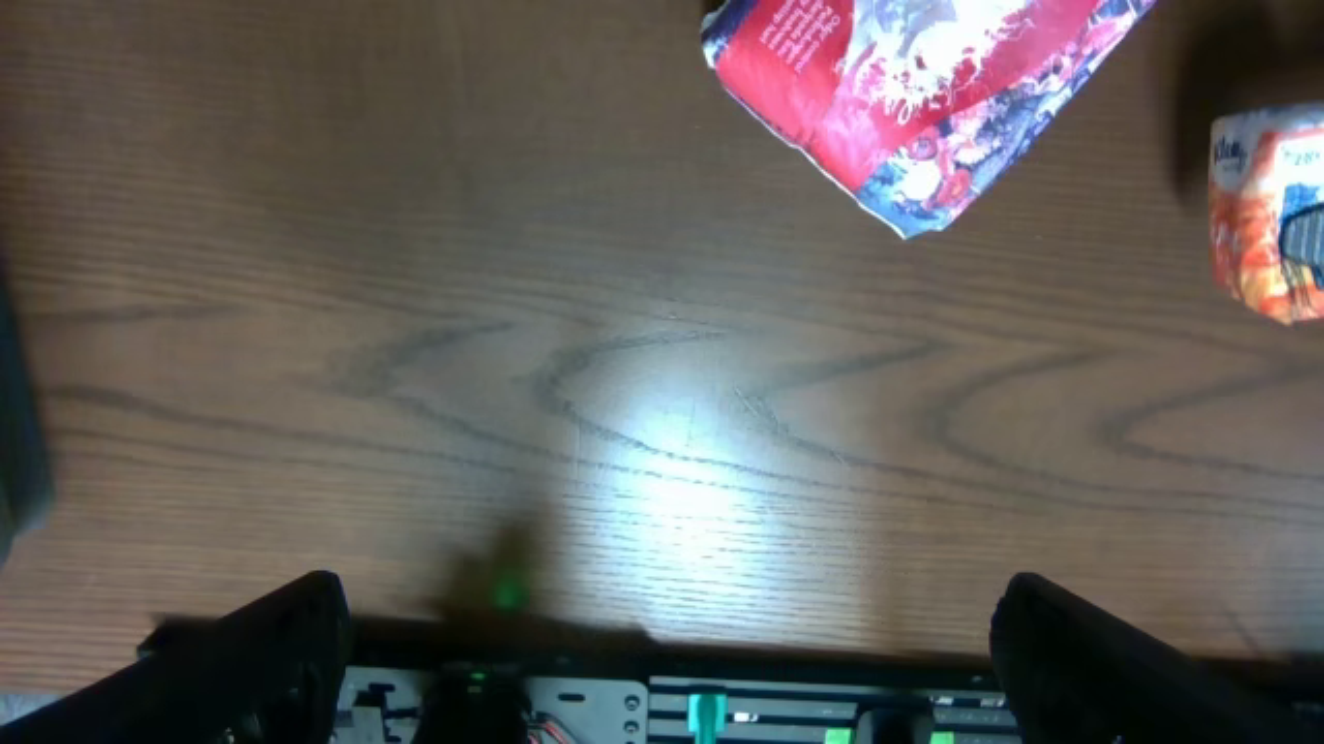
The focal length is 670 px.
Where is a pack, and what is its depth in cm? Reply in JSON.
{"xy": [1273, 218], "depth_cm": 25.2}
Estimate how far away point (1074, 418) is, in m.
0.355
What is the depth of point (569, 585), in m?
0.396
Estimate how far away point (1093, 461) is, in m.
0.364
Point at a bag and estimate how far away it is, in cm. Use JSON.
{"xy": [909, 94], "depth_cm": 24.9}
